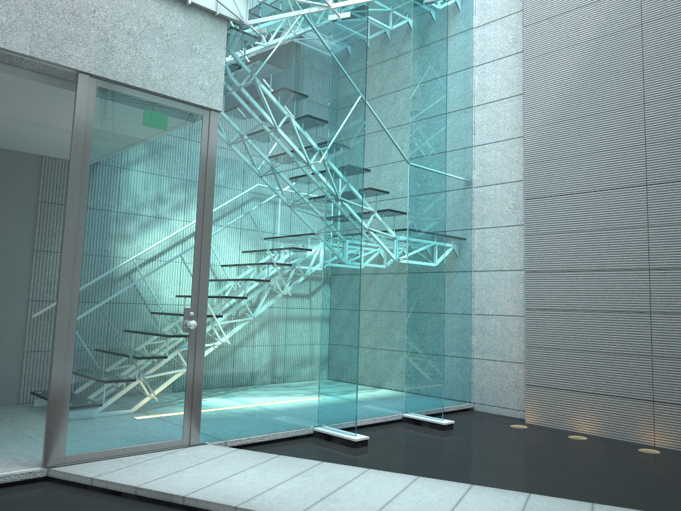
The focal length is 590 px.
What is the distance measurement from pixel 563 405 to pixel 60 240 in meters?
4.29

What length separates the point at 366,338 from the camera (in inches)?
178

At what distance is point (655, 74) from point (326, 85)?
245 centimetres

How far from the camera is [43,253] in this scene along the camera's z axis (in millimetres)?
4826

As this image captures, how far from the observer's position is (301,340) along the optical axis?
161 inches

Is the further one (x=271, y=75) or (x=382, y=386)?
(x=382, y=386)

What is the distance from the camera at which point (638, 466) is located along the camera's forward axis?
3562 mm

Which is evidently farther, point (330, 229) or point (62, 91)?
point (330, 229)

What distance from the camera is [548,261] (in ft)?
15.9

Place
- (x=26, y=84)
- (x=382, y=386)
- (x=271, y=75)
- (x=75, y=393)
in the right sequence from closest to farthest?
(x=75, y=393), (x=26, y=84), (x=271, y=75), (x=382, y=386)

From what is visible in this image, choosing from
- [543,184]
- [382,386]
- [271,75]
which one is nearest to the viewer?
[271,75]

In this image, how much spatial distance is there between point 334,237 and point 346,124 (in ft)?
2.68

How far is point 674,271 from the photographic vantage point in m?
4.15

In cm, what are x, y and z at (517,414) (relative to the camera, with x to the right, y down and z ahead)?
(153, 155, 509)

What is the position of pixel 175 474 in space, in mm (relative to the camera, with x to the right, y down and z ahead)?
(-811, 1172, 2893)

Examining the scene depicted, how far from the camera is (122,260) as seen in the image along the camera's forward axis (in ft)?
10.7

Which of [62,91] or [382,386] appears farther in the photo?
[382,386]

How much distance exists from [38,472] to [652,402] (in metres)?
3.89

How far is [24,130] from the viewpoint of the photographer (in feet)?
13.7

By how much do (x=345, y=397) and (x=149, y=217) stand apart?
5.73 feet

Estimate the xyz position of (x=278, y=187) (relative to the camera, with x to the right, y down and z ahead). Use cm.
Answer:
(-43, -32, 404)

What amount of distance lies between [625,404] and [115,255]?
3648 mm

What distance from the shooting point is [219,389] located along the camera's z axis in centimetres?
363
